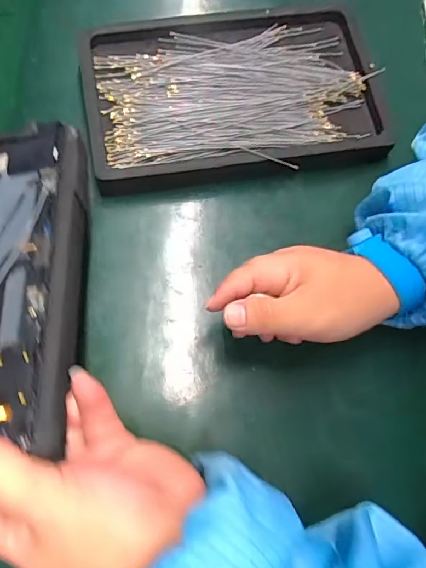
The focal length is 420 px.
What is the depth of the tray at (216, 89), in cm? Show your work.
Opposite edges: (84, 113), (381, 72)
Actual size ≈ 25.9 cm
Apparent size = √((381 − 84)² + (113 − 72)²) = 300 px
Depth = focal length × actual size ÷ apparent size = 420 × 25.9 ÷ 300 = 36.3 cm
